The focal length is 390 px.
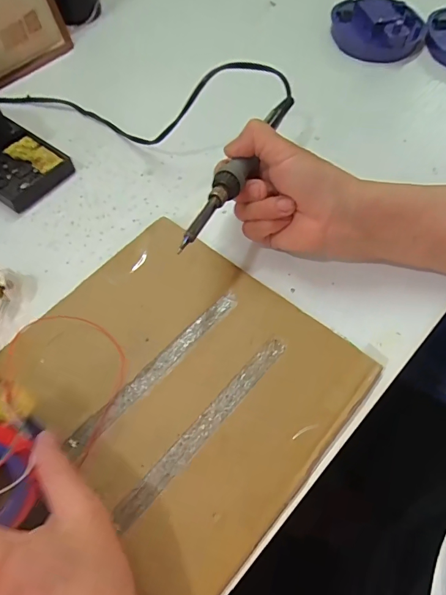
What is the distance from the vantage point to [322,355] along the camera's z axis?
0.952 feet

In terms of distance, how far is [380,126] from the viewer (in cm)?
48.1

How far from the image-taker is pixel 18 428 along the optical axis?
0.216 meters

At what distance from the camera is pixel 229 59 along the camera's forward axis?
2.606 feet

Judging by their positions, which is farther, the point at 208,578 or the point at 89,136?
the point at 89,136

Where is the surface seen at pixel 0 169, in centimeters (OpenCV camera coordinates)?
(-21.0, -11.5, 38.5)

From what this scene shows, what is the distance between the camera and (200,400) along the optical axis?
26.9cm

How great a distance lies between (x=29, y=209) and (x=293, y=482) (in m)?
0.325

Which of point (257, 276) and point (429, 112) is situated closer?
point (257, 276)

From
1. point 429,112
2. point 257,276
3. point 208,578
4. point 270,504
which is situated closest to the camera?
point 208,578

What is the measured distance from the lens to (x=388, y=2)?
51.3cm

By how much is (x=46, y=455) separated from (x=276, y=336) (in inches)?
6.91

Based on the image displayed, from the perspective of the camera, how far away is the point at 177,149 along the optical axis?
42.5cm

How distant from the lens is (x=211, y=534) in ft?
0.737

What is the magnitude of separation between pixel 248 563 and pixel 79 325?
0.663ft

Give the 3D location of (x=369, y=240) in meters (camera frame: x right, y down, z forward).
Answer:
(0.111, -0.039, 0.302)

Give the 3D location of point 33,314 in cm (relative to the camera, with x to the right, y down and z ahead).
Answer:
(-15.2, 1.7, 31.3)

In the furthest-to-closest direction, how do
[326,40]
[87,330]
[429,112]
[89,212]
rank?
[326,40] → [429,112] → [89,212] → [87,330]

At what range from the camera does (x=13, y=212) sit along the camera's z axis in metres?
0.366

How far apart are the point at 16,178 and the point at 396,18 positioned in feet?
1.509

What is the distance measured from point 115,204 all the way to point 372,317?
25.0 centimetres

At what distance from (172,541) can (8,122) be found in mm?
400

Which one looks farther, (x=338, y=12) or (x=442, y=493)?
(x=338, y=12)
